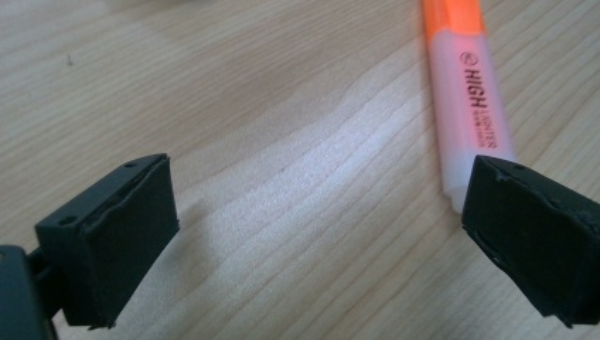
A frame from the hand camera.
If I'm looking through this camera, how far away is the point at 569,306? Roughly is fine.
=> About 6 centimeters.
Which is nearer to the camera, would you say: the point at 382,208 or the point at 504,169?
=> The point at 504,169.
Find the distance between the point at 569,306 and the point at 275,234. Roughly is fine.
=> About 8 centimeters.
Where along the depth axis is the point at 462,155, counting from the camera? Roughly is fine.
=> About 11 centimeters.
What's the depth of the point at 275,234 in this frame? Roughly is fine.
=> About 11 centimeters.
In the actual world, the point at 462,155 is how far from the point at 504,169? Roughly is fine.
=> About 4 centimeters.
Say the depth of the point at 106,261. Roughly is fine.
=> About 6 centimeters.
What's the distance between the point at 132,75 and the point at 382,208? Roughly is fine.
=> About 12 centimeters.
